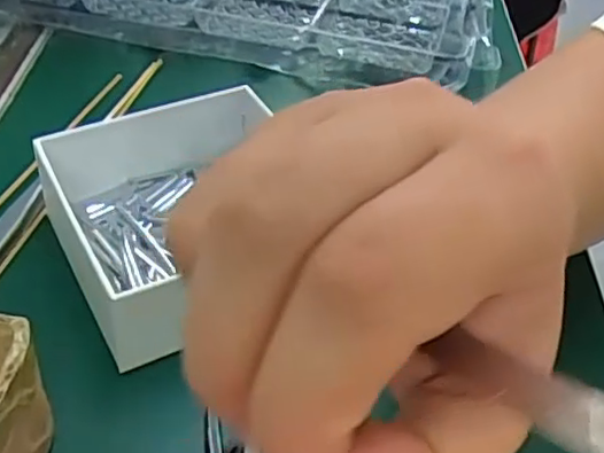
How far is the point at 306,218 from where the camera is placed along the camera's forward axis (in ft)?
0.364

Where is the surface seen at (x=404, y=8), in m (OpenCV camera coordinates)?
(0.063, -0.135, 0.448)

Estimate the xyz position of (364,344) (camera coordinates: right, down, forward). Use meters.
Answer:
(0.009, 0.016, 0.104)

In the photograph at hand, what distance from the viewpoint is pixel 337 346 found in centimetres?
10.4

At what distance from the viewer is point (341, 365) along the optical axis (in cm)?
10.4

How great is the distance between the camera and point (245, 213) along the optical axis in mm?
110

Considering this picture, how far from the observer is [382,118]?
0.130 metres

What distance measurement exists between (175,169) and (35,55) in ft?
0.447

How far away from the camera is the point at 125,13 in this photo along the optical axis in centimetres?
42.7

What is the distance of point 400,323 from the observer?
104 millimetres

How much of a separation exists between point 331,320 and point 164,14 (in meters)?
0.360

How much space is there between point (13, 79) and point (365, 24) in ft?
0.675

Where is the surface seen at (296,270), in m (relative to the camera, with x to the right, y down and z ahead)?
(-0.001, 0.006, 0.109)

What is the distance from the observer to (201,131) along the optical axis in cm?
34.7

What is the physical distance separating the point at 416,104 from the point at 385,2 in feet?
1.142

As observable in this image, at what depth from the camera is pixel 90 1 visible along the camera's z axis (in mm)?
418
